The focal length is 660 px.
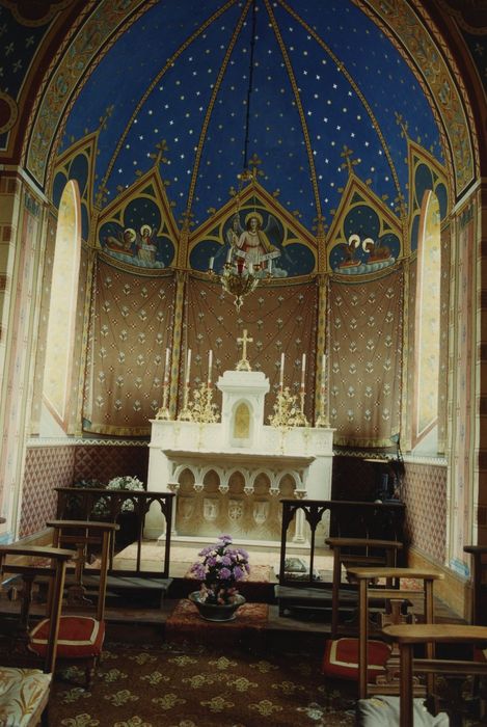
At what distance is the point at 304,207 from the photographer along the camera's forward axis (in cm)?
1223

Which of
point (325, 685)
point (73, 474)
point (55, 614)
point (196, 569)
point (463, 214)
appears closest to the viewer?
point (55, 614)

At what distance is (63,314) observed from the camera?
10.6m

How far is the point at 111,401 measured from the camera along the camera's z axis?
37.1 ft

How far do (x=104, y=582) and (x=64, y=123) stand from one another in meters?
6.05

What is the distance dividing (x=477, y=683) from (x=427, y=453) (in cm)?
463

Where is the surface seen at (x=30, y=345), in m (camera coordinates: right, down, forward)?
(-2.66, -0.23, 8.20)

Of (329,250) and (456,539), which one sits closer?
(456,539)

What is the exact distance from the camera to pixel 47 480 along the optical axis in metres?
9.41

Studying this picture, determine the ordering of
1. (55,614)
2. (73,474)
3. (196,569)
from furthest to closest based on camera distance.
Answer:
(73,474), (196,569), (55,614)

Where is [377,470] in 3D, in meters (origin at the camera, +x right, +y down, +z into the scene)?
(2.12, 1.70, 10.41)

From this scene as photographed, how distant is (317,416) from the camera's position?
11.6m

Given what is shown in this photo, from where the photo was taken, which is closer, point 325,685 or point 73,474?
point 325,685

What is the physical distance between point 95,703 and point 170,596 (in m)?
2.68

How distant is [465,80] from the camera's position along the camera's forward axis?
290 inches

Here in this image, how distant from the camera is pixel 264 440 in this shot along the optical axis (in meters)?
10.4

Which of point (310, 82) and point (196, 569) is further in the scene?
point (310, 82)

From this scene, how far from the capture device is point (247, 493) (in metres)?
10.0

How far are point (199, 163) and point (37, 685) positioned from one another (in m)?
10.1

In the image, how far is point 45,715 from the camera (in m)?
4.04

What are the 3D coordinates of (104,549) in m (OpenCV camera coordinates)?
(-1.14, 1.52, 5.38)

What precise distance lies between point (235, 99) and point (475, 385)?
272 inches

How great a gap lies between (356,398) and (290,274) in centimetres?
269
